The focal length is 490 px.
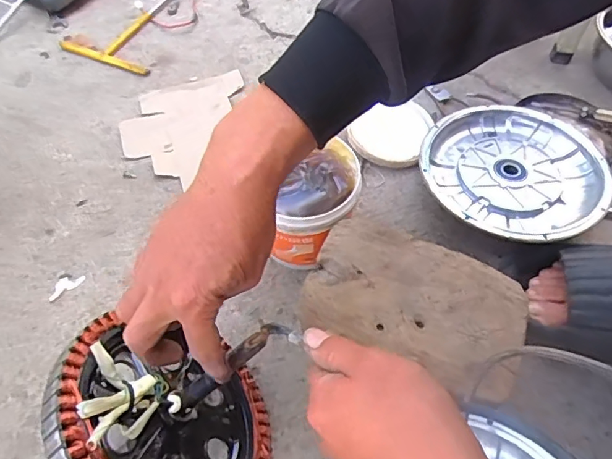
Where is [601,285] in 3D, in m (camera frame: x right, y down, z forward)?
(0.290, 0.054, 0.483)

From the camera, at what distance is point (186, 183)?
643 millimetres

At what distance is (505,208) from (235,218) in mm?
389

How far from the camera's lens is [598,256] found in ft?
1.665

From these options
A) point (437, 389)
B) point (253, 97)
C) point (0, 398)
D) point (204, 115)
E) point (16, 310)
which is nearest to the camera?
point (437, 389)

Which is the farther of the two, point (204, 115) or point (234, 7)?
point (234, 7)

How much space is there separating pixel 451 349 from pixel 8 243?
52.2 centimetres

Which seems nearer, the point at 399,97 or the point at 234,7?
the point at 399,97

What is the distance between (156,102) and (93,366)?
460mm

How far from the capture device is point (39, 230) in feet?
1.963

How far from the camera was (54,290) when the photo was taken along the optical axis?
1.812 feet

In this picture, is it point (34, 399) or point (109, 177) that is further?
point (109, 177)

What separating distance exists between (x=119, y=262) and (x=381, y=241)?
0.314 m

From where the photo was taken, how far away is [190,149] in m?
0.668

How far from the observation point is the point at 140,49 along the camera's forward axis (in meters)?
0.790

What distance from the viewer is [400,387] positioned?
25.5 cm

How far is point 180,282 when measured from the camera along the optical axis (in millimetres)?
304

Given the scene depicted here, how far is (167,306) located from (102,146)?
443mm

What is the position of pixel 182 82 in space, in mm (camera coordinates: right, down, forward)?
(-194, -231, 747)

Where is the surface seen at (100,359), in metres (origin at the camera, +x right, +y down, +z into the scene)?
(-0.156, 0.098, 0.372)

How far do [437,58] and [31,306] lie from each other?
496 mm

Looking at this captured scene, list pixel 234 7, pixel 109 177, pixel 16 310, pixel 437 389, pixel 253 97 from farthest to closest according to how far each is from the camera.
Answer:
pixel 234 7 → pixel 109 177 → pixel 16 310 → pixel 253 97 → pixel 437 389

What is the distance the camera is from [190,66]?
30.34 inches
